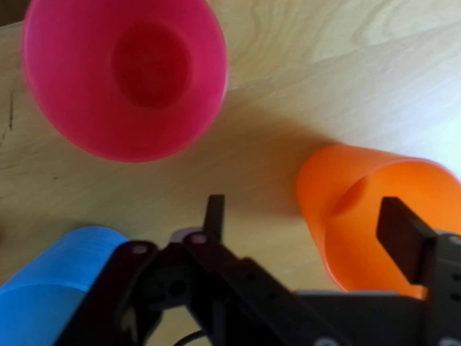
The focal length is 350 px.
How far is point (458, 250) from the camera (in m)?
0.114
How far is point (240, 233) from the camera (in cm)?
25.2
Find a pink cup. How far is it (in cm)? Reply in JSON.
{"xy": [126, 56], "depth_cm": 20.7}
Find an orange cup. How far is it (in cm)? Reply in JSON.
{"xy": [350, 174], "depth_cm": 16.9}
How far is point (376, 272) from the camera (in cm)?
19.9
